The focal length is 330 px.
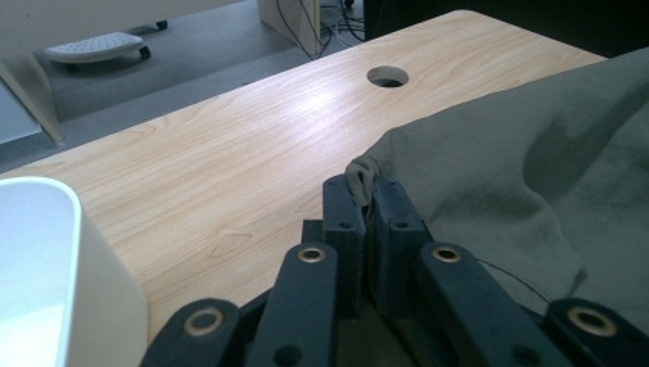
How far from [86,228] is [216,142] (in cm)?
18.3

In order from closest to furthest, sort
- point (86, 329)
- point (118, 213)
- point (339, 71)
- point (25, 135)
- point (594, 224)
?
point (86, 329) → point (594, 224) → point (118, 213) → point (339, 71) → point (25, 135)

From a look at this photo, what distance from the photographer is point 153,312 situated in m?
0.205

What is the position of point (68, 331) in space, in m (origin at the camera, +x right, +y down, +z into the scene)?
(-0.082, 0.047, 0.104)

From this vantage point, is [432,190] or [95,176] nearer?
[432,190]

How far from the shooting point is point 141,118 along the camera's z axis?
134.0cm

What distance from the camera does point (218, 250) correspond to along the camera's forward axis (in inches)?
9.21

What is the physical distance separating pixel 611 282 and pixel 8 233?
32.5cm

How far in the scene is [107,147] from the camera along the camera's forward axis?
311 millimetres

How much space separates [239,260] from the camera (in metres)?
0.228

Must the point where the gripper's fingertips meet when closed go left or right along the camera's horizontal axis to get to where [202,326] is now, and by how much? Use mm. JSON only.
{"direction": "left", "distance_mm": 31}

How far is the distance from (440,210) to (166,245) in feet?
0.616

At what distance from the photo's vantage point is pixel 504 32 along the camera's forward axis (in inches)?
18.38

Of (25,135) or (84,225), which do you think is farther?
(25,135)

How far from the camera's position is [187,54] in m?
1.694

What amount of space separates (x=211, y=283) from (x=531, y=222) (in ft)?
0.658

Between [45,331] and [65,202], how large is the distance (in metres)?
0.104

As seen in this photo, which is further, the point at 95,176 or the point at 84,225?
the point at 95,176

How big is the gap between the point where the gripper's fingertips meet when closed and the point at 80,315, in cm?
10.2

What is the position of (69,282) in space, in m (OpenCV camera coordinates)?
(-0.089, 0.035, 0.115)

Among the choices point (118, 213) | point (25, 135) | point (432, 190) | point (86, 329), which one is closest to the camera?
point (86, 329)

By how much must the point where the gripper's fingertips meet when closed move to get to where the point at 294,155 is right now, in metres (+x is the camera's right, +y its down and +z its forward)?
(-0.037, -0.033, 0.187)

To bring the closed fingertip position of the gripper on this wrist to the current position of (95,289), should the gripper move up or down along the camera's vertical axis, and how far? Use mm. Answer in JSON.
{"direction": "down", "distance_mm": 36}

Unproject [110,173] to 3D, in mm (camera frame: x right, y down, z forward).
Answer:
(-186, -9, 287)

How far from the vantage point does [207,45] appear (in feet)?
5.773

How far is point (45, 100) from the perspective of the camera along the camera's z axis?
1310 mm

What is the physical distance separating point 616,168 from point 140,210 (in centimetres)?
33.9
